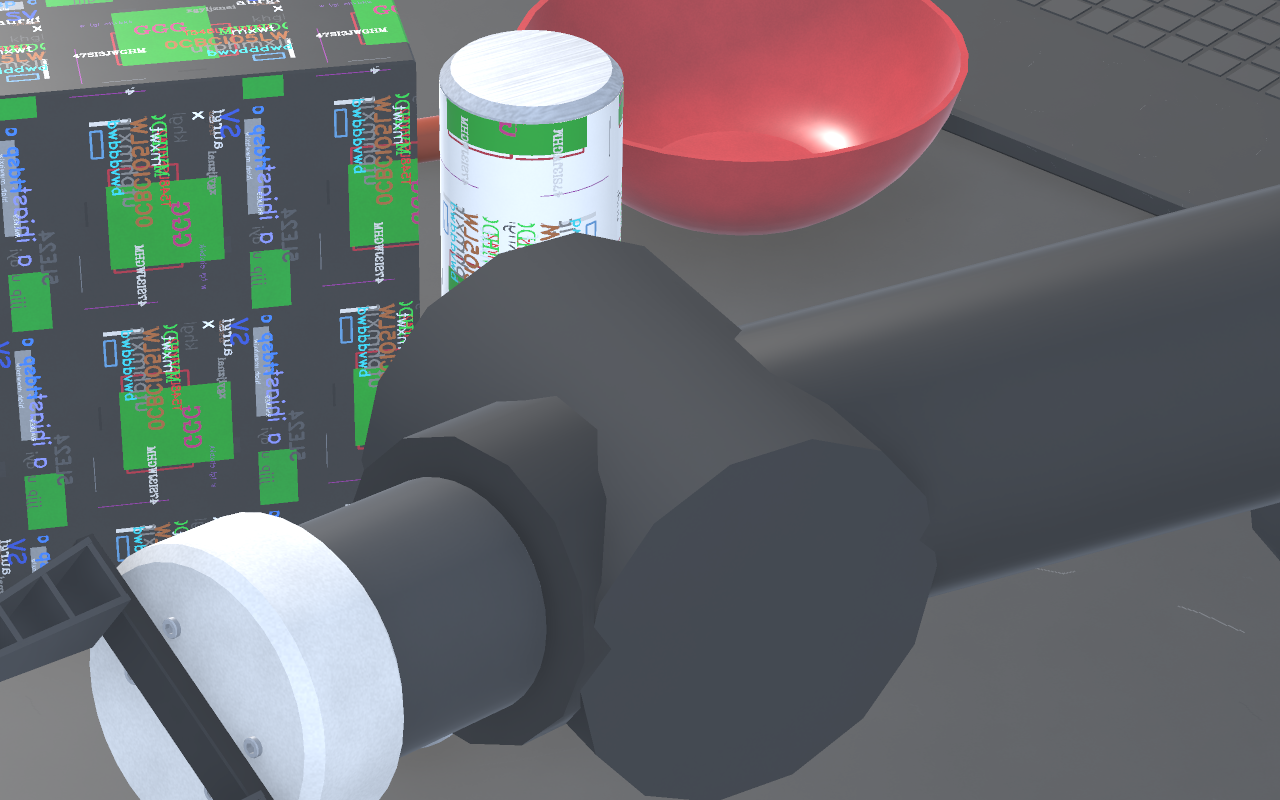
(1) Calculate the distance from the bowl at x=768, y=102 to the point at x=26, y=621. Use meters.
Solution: 0.77 m
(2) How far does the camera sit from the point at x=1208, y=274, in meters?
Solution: 1.02 m
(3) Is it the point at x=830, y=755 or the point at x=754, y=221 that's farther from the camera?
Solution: the point at x=754, y=221
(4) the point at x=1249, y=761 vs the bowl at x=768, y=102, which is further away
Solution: the bowl at x=768, y=102
